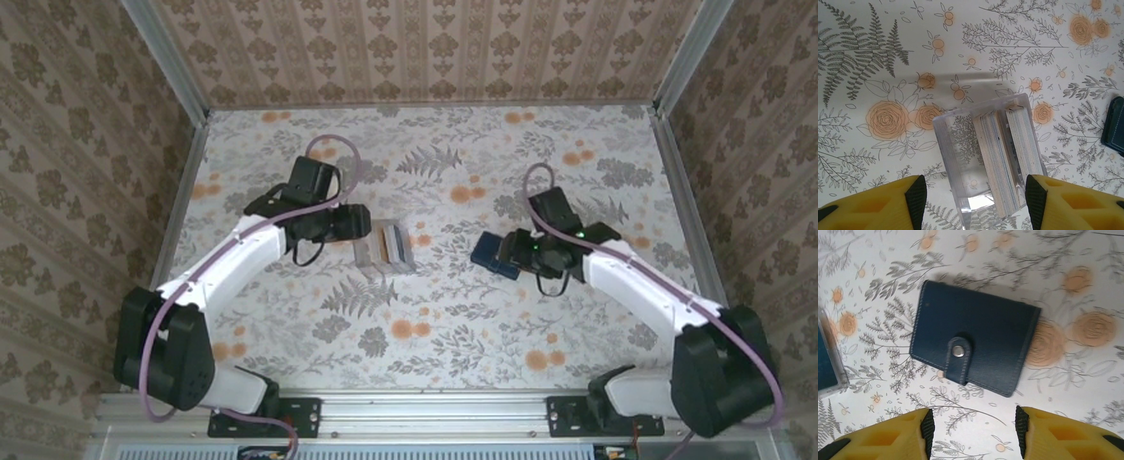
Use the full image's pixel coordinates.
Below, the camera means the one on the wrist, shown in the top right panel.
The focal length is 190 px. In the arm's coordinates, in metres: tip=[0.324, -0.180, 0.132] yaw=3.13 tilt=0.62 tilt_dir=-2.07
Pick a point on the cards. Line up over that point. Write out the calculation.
Cards: pixel (1002, 162)
Spot straight below the gripper: (941, 155)
Offset right in the picture ≈ 0.039 m
Offset up in the picture ≈ 0.000 m
Picture right, in the arm's axes = (cos(yaw), sin(yaw)) = (cos(3.13), sin(3.13)) = (-1.000, 0.012)
Picture up, in the arm's axes = (-sin(yaw), cos(yaw)) = (-0.012, -1.000)
Move = offset right * picture right + offset up * picture up = 0.039 * (-1.000, 0.012) + 0.000 * (-0.012, -1.000) = (-0.039, 0.000) m
Target = tip + move = (0.324, -0.180) + (-0.039, 0.000) = (0.285, -0.180) m
Distance to move = sqrt((-0.039)^2 + 0.000^2) = 0.039 m
Lined up before the move (within 0.02 m)? 0.039 >= 0.02, so no
